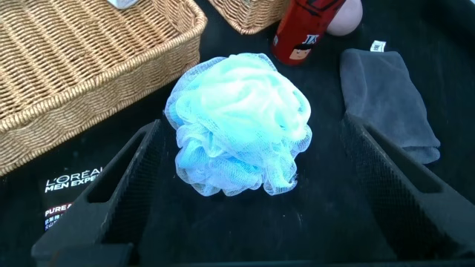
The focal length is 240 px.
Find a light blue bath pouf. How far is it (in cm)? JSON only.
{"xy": [237, 122], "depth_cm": 19.2}
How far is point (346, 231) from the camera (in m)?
0.272
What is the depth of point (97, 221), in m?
0.067
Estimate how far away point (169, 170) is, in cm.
26.1
